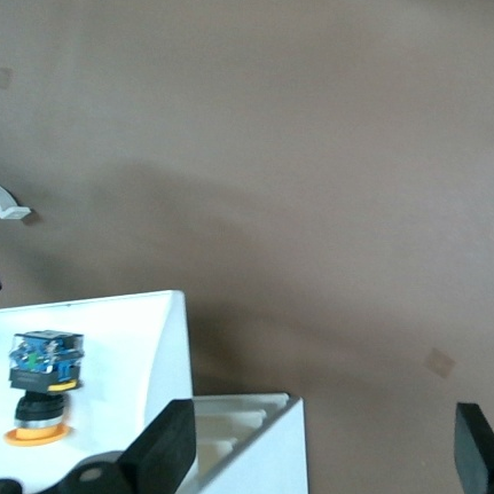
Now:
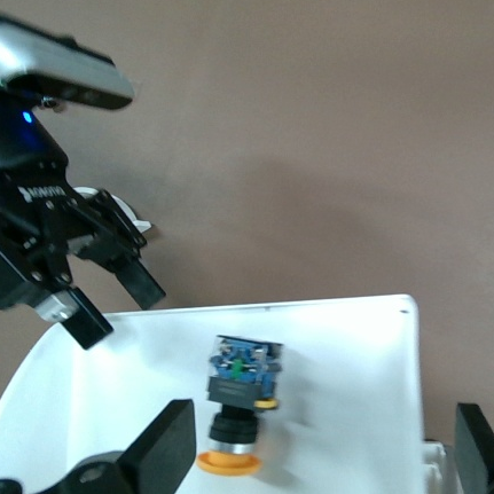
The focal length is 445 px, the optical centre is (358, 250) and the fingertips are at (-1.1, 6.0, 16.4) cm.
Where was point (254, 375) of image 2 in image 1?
[46, 365]
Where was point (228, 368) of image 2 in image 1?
[26, 361]
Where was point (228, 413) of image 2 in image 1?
[31, 397]
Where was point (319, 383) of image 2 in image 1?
[111, 365]
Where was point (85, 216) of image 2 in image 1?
out of view
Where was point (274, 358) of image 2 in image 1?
[69, 348]
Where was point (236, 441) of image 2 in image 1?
[39, 418]
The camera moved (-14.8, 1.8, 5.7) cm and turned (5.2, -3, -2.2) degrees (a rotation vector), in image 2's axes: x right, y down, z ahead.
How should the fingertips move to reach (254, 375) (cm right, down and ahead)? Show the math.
In image 1: (46, 365)
Lens distortion: small
Corrected for the turn = (46, 365) rotated by (-5.2, 3, 2.2) degrees = (67, 393)
Parallax in x = 67 - 254 = -187 px
Pixels from centre = 67 - 358 = -291 px
Depth = (focal length · move right - pixels from centre · move ahead) / parallax = (445 · (-14.8) - (-291) · 5.7) / (-187) = (-6586 - (-1658.7)) / (-187) = -4927.3 / (-187) = 26.3 cm
Right of the camera = (x - centre x) · depth / focal length = (254 - 358) · 26.3 / 445 = -6.1 cm
Down from the camera = (y - centre y) · depth / focal length = (375 - 250) · 26.3 / 445 = 7.4 cm
From the fingertips = (right, down, depth) - fingertips = (-6.1, 7.4, 26.3) - (-1.1, 6.0, 16.4) = (-5.0, 1.4, 9.9) cm
Between the fingers? no
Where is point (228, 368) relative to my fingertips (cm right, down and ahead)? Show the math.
In image 1: (26, 361)
Lens distortion: small
Corrected for the turn = (26, 361) rotated by (-5.2, 3, 2.2) degrees = (49, 388)
Parallax in x = 49 - 228 = -179 px
Pixels from centre = 49 - 358 = -309 px
Depth = (focal length · move right - pixels from centre · move ahead) / parallax = (445 · (-14.8) - (-309) · 5.7) / (-179) = (-6586 - (-1761.3)) / (-179) = -4824.7 / (-179) = 27.0 cm
Right of the camera = (x - centre x) · depth / focal length = (228 - 358) · 27.0 / 445 = -7.9 cm
Down from the camera = (y - centre y) · depth / focal length = (368 - 250) · 27.0 / 445 = 7.2 cm
From the fingertips = (right, down, depth) - fingertips = (-7.9, 7.2, 27.0) - (-1.1, 6.0, 16.4) = (-6.8, 1.2, 10.6) cm
Between the fingers? no
